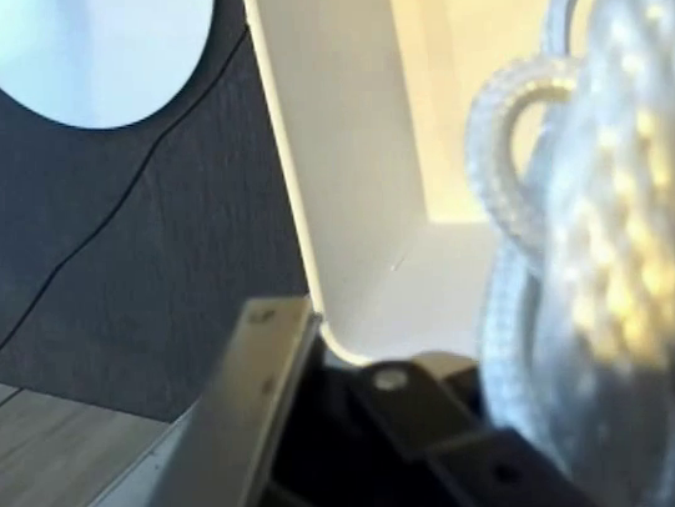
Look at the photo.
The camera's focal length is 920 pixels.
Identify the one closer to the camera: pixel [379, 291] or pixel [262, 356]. Depth-wise, of pixel [379, 291] and pixel [262, 356], the nearer is pixel [262, 356].
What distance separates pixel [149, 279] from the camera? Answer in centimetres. From the viewpoint of this photo, pixel [149, 279] is 172 cm away.
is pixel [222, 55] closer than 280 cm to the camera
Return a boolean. true
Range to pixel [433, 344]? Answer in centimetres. The distance from the camera to pixel [433, 344] is 48 cm.
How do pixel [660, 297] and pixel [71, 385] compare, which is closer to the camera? Between pixel [660, 297] and pixel [71, 385], the one closer to the camera is pixel [660, 297].
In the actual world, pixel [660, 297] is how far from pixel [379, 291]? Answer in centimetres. The distance of pixel [660, 297] from pixel [379, 291] is about 41 cm.
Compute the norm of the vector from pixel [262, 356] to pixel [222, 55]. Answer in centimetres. Straight-line distance, pixel [262, 356] to pixel [222, 55]: 138 cm.
